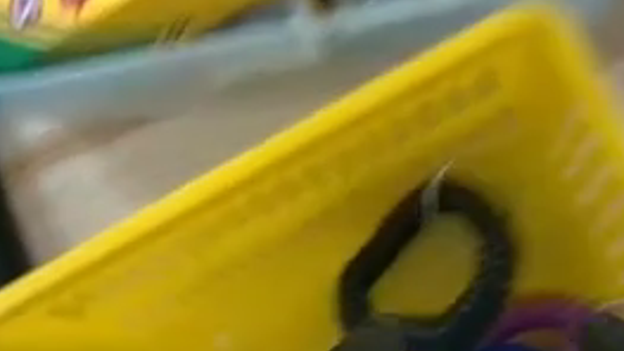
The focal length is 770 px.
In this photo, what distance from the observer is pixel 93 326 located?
0.206 metres

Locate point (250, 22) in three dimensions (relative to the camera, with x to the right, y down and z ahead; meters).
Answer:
(-0.015, -0.039, 0.202)

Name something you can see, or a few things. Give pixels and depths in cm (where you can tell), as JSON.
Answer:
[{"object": "yellow basket", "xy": [169, 318], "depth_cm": 22.2}, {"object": "black ring roll", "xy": [430, 264]}, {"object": "purple rubber band", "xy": [542, 323]}]

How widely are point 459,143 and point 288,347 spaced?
0.076 meters

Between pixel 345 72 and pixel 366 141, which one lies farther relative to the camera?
pixel 345 72

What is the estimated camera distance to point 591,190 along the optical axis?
0.168 metres

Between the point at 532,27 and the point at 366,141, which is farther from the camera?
the point at 366,141

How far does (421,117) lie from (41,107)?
10.8 cm

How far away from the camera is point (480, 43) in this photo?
15.4 centimetres

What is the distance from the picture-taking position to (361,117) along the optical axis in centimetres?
16.5

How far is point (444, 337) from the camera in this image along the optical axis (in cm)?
17.0

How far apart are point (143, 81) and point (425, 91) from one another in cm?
6.8

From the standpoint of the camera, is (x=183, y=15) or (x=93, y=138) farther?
(x=93, y=138)

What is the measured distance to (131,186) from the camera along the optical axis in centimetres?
24.2

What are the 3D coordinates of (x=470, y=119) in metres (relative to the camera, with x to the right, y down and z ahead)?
(0.038, -0.013, 0.181)

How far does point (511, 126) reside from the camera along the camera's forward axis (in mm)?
190

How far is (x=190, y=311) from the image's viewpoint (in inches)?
8.75

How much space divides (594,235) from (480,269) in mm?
32
